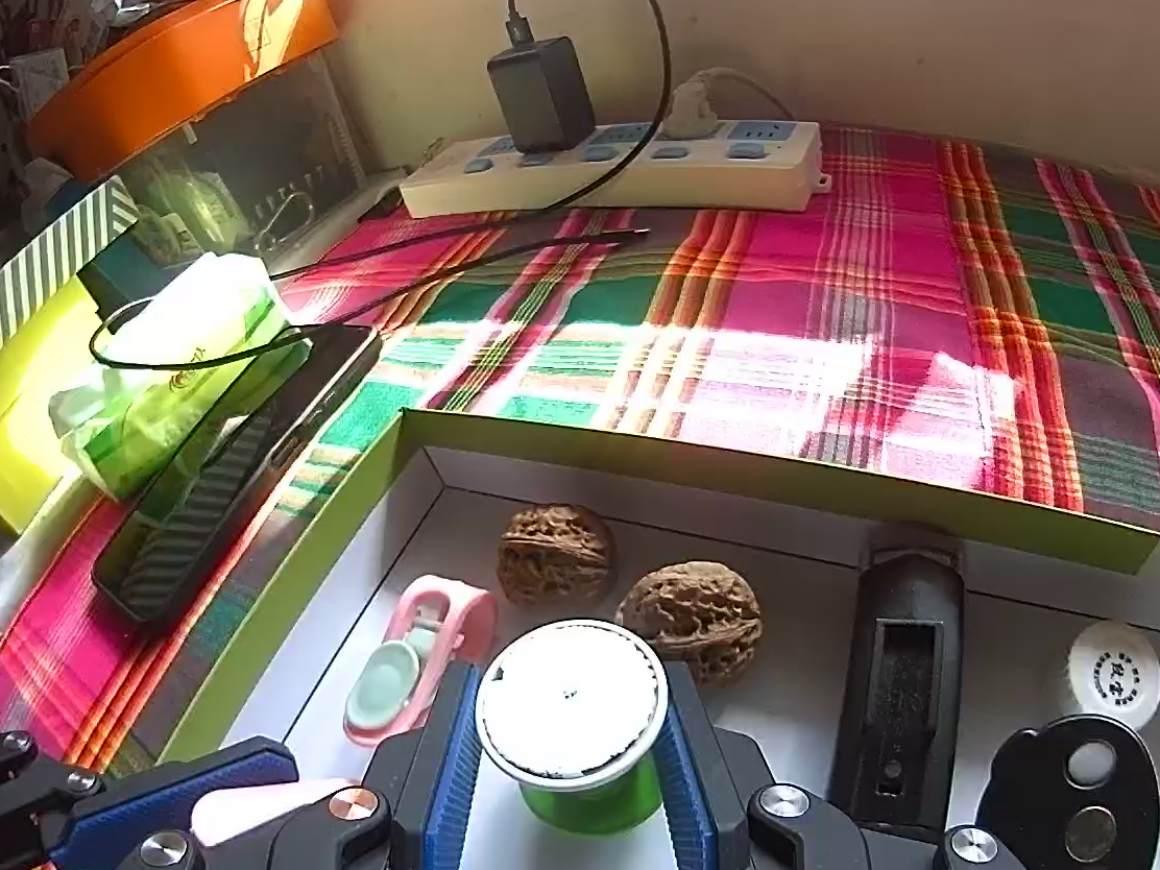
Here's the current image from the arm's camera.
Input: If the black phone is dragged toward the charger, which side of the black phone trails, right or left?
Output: Left
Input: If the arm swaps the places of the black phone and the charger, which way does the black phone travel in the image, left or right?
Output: Right
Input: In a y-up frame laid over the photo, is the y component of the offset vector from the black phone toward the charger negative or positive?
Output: Positive
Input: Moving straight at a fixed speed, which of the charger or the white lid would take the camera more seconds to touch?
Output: The charger
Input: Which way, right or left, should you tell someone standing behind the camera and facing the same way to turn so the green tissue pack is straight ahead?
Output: Left
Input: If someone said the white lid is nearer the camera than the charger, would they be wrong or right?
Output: Right
